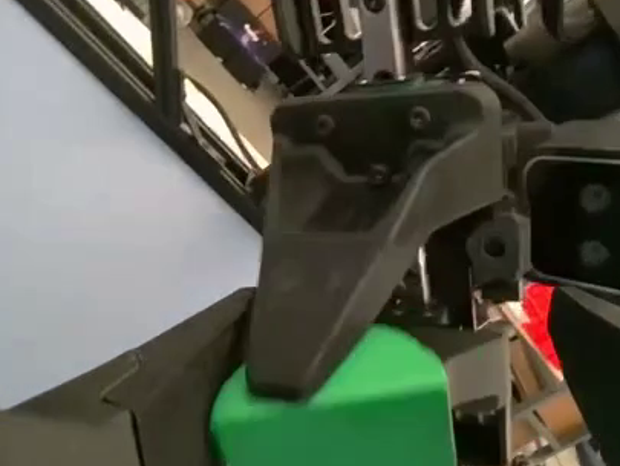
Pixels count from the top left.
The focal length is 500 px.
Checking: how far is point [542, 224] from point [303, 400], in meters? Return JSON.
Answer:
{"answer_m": 0.107}
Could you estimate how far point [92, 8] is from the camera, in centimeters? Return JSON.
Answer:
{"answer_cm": 50.9}
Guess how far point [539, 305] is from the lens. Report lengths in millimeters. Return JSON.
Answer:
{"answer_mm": 2740}
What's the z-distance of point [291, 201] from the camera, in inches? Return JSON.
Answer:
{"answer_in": 4.3}
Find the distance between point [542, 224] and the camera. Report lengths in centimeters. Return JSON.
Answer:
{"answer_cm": 15.0}
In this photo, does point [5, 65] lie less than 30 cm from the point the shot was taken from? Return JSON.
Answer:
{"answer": false}
